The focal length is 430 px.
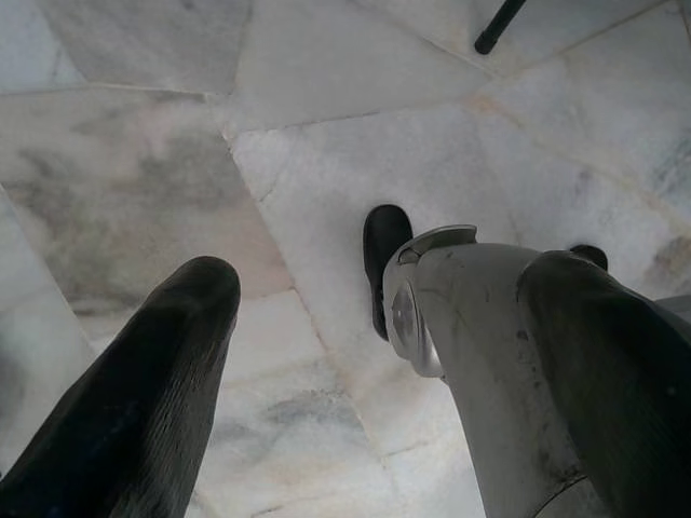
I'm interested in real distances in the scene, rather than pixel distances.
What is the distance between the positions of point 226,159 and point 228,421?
36.0 centimetres

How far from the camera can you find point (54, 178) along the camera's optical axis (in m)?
0.556

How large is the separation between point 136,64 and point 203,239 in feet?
0.760

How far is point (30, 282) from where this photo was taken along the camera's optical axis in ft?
1.891

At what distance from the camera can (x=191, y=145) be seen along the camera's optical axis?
0.554m

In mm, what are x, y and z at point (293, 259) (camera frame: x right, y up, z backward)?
(-73, 3, -581)

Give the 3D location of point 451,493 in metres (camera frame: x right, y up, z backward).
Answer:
(0.152, -0.340, -0.637)

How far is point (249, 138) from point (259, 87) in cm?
6.4

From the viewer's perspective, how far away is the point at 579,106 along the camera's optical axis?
1.843 feet

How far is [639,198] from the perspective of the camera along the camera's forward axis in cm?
58.2

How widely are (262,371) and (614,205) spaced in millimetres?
528

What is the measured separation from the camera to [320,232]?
578 mm

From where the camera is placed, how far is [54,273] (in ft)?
1.886

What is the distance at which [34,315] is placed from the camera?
0.584 metres

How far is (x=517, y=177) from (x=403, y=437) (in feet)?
1.294

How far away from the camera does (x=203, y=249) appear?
57.6cm

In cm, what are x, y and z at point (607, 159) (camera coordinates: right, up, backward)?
(34.2, 13.6, -57.2)

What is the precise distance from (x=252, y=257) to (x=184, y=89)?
22.9 centimetres

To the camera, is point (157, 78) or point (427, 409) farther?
point (427, 409)

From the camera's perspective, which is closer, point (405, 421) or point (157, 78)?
point (157, 78)
